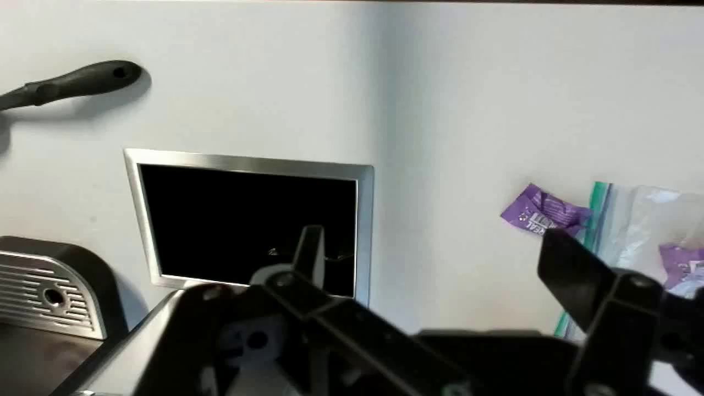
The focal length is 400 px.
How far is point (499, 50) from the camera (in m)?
0.35
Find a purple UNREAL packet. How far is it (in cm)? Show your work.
Pixel: (539, 212)
Opposite edges: (515, 201), (580, 230)
Apparent size = √((580 − 515)² + (230 − 201)²) = 71 px
True size ≈ 6.8 cm
Distance from the camera = focal length × true size / apparent size = 400 × 6.8 / 71 = 38.3 cm
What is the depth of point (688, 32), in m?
0.32
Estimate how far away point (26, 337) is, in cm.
55.9
